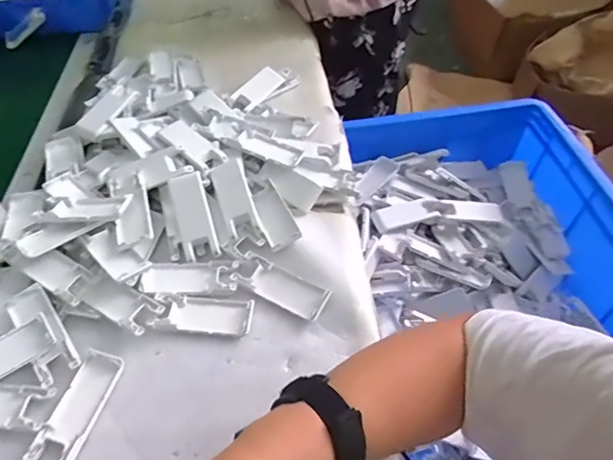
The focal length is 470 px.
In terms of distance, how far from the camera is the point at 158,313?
0.470 meters

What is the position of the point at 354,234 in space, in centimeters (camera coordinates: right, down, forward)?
(5.7, 0.5, 56.8)

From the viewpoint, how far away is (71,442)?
394 mm

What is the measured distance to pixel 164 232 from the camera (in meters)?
0.539

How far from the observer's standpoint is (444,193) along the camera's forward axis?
774mm

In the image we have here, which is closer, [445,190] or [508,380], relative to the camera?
[508,380]

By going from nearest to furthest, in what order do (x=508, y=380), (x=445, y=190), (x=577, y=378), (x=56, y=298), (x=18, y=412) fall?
(x=577, y=378), (x=508, y=380), (x=18, y=412), (x=56, y=298), (x=445, y=190)

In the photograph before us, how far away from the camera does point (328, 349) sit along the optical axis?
1.532ft

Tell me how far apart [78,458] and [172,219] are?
0.258 meters

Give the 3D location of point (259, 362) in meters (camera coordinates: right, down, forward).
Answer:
(-0.046, 0.129, 0.458)

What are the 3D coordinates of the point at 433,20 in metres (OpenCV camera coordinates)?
(0.444, -0.741, 1.710)

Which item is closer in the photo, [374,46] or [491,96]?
[374,46]

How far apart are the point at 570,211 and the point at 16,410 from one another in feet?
2.453

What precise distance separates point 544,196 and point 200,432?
643 millimetres

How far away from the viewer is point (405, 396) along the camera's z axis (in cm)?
30.6

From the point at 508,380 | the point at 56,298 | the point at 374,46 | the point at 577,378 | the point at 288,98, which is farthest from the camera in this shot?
the point at 374,46

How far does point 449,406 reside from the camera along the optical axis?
12.50 inches

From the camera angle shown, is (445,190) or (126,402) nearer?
(126,402)

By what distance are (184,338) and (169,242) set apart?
120mm

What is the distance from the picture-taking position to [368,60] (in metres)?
0.897

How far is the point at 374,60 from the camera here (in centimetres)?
90.0

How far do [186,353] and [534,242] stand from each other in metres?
0.558

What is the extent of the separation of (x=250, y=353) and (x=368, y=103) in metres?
0.664
